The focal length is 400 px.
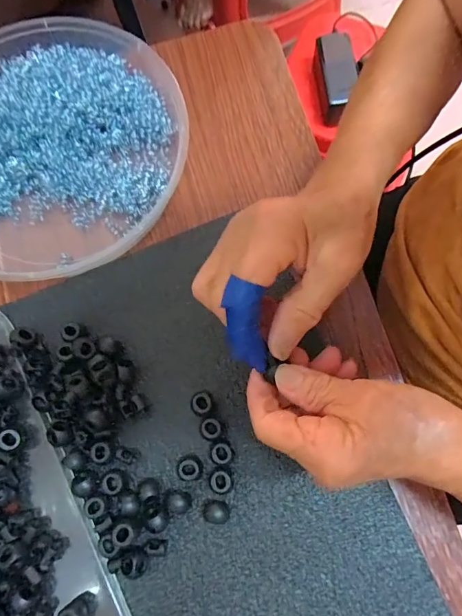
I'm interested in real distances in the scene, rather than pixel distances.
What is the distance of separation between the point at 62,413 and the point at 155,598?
14.1 cm

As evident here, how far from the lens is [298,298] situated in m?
0.215

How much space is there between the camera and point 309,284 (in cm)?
21.3

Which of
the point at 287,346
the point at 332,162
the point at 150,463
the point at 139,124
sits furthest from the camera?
the point at 139,124

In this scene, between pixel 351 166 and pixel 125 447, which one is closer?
pixel 351 166

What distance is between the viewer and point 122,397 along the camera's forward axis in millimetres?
286

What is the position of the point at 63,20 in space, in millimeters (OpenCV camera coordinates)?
(-143, -243, 377)

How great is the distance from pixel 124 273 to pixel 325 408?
0.199 m

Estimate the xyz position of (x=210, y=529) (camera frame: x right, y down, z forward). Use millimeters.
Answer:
(-14, 155, 264)

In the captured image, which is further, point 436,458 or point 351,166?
point 351,166

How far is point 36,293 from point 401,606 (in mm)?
347

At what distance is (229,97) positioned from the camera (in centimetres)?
38.4

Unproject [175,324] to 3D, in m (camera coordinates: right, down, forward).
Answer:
(-0.043, 0.016, 0.319)

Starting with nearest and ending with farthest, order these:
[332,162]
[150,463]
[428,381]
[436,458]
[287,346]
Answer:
[436,458] < [287,346] < [332,162] < [150,463] < [428,381]

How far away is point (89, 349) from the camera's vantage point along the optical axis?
292 millimetres

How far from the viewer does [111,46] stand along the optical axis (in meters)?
0.374

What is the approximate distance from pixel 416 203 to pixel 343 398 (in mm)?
247

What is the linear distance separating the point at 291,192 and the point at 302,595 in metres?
0.303

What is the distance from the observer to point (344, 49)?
676 mm

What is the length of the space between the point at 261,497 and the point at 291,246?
0.176 metres

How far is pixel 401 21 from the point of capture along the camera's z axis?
30.4 centimetres

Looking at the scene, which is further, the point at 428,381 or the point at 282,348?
the point at 428,381

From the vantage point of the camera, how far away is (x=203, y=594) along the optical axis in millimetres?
253
